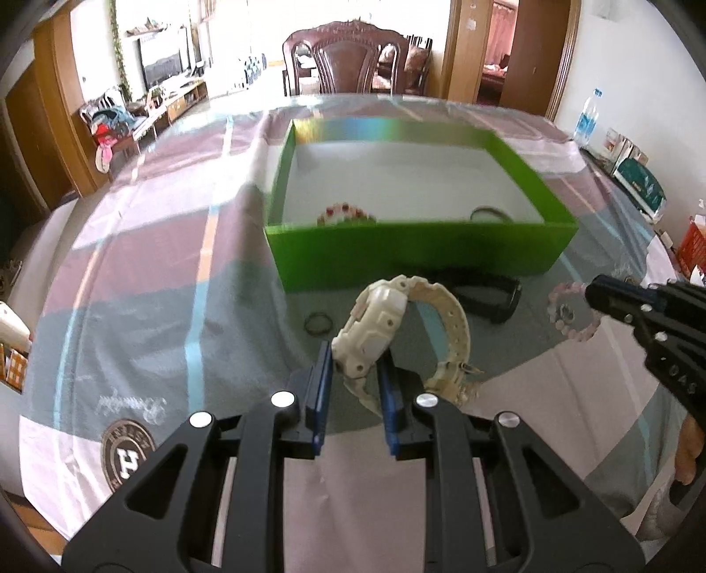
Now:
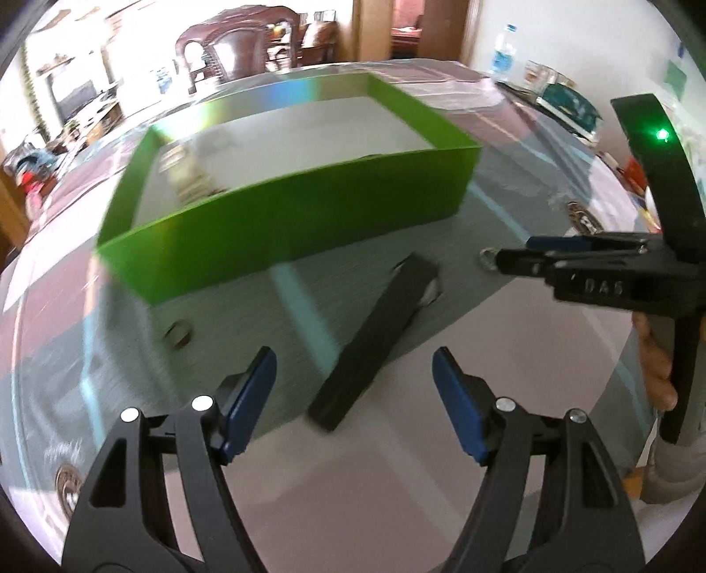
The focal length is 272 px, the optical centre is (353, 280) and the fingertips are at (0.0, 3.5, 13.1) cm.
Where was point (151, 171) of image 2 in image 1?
[290, 169]
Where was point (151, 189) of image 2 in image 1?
[291, 187]
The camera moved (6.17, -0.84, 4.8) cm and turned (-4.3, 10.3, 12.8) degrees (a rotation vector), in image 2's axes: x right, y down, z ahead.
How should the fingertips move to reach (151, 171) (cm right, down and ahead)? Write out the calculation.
Match in image 1: (290, 169)
Lens distortion: too large to triangulate
Estimated depth ≈ 20.7 cm
Right of the camera ≈ -20.9 cm
Down from the camera ≈ -11.3 cm
Offset = (right, down, depth) - fingertips = (-20.9, -11.3, 20.7) - (0.0, 3.5, 13.1) = (-20.9, -14.8, 7.6) cm
Between the fingers? no
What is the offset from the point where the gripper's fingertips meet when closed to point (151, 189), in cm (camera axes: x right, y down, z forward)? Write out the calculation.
Match in image 1: (291, 187)
Lens distortion: too large to triangulate
Estimated depth ≈ 20.3 cm
Right of the camera ≈ -20.0 cm
Down from the camera ≈ -9.0 cm
Offset = (right, down, depth) - fingertips = (-20.0, -9.0, 20.3) - (0.0, 3.5, 13.1) = (-20.0, -12.5, 7.2) cm
Between the fingers? no
